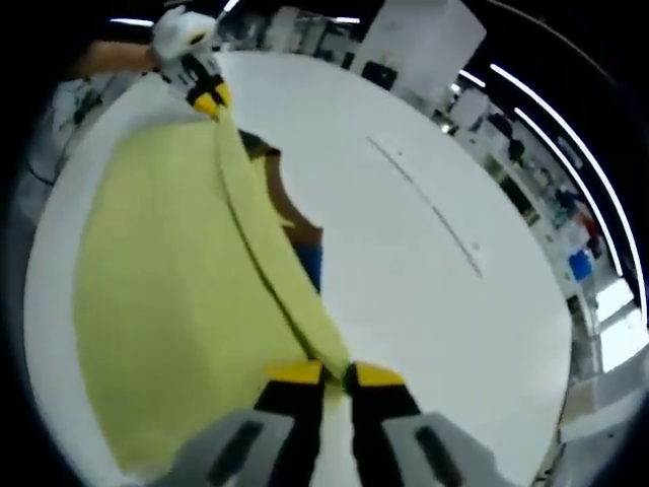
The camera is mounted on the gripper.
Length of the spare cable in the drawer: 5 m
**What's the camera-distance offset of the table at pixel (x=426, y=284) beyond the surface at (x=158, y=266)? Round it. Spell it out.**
eight centimetres

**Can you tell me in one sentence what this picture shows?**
A fisheye view from a gripper shows it pinching one end of the folded edge of a yellow-green cloth on a white table, while another gripper holds the other end.

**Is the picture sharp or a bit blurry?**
It is rather soft and blurry, with dark edges from the fisheye lens.

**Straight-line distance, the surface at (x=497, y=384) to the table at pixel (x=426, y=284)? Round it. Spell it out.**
sixteen centimetres

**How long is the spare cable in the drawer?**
5 m

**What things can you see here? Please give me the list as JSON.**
["yellow-green cloth", "white table surface", "gripper with yellow tips in the foreground", "second gripper with yellow tips", "strip lights", "cluttered room background"]

